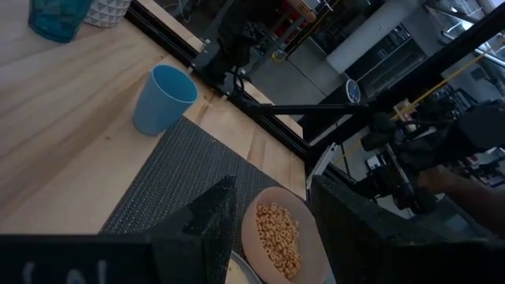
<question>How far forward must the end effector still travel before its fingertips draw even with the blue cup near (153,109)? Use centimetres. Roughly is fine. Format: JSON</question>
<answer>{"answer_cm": 28}</answer>
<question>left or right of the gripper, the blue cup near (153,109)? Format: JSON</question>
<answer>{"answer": "left"}</answer>
